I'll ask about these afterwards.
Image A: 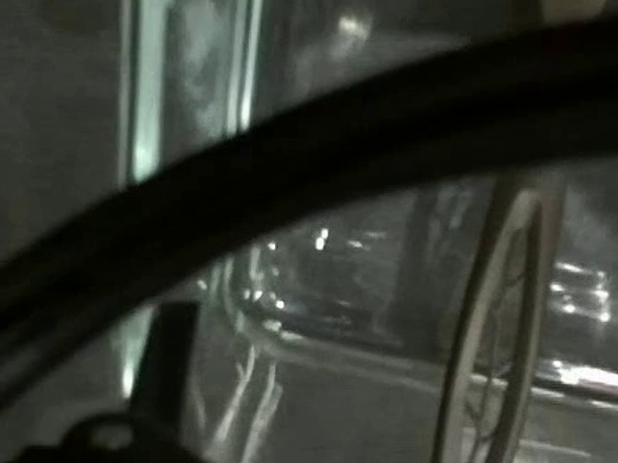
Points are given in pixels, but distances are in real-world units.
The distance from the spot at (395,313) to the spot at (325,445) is 4 centimeters.
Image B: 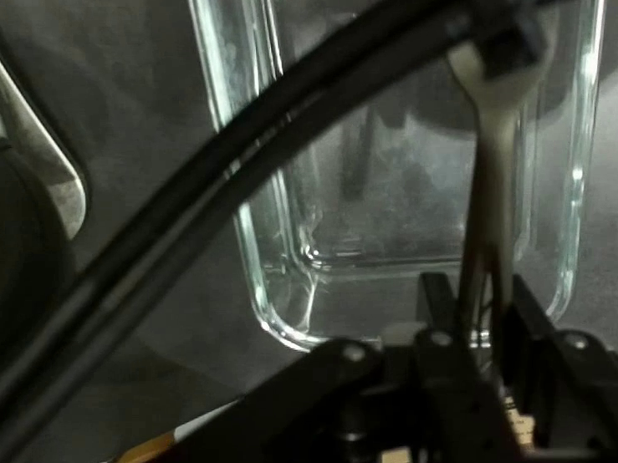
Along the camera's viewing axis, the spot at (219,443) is 9 centimeters out.
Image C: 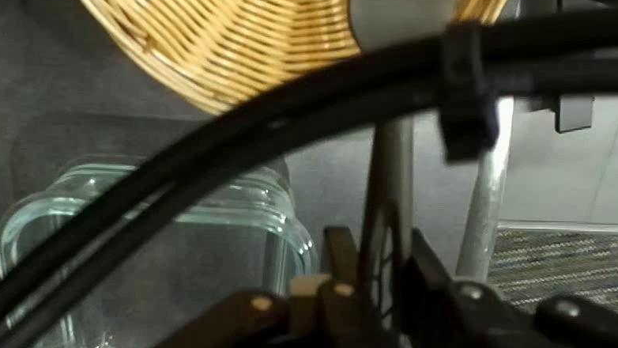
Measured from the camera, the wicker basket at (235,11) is 23 centimeters away.
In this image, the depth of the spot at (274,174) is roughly 28 centimeters.
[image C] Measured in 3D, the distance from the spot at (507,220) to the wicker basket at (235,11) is 126 centimeters.
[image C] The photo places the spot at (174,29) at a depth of 21 centimeters.
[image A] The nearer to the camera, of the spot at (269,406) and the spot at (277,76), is the spot at (277,76).
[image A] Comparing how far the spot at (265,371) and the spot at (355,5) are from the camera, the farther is the spot at (265,371).
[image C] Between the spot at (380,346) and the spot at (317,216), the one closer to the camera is the spot at (380,346).
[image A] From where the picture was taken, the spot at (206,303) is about 22 centimeters away.
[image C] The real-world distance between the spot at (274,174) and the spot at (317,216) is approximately 3 centimeters.
